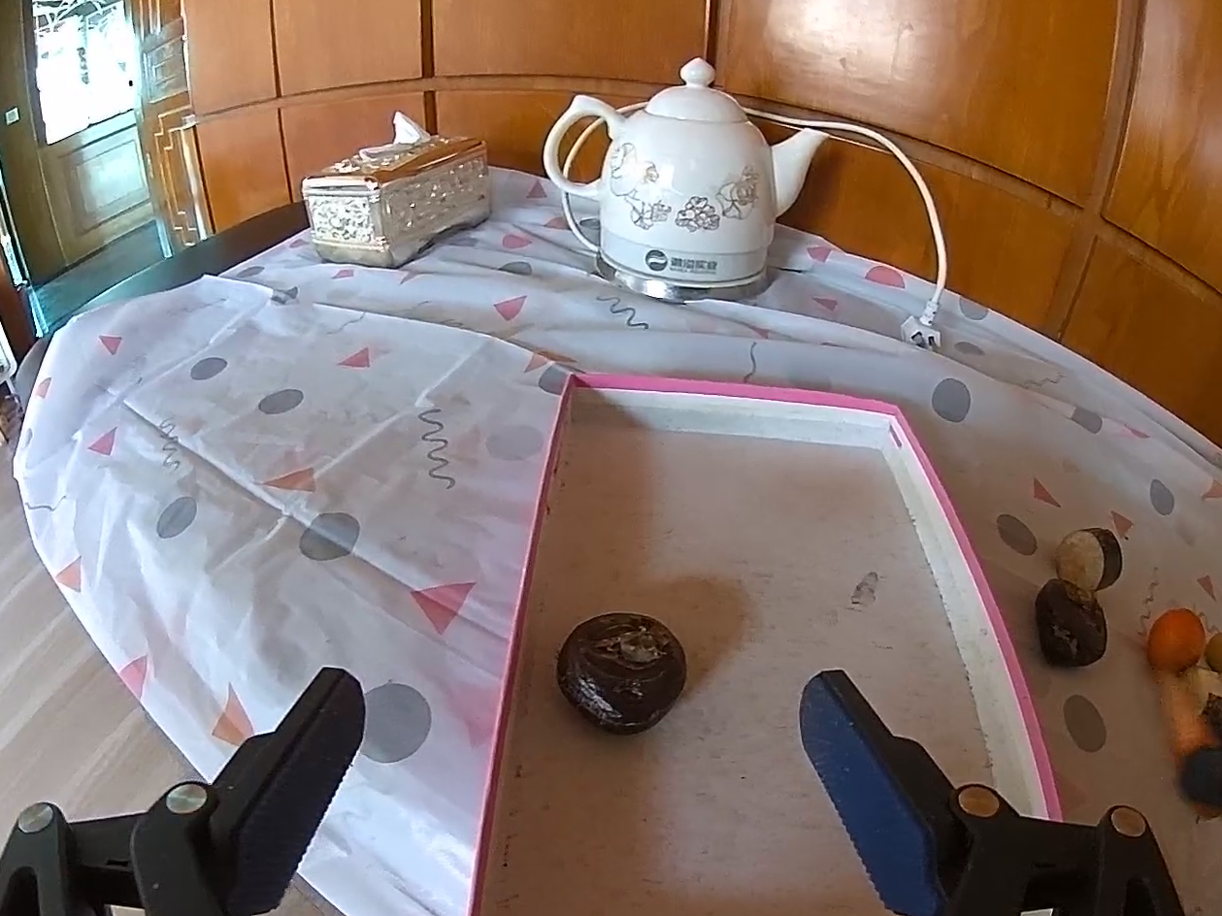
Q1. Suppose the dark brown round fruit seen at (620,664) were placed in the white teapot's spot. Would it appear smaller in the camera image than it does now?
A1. yes

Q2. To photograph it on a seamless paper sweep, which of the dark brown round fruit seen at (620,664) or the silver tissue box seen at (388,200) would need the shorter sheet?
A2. the dark brown round fruit

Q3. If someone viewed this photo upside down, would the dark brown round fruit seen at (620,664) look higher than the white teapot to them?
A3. yes

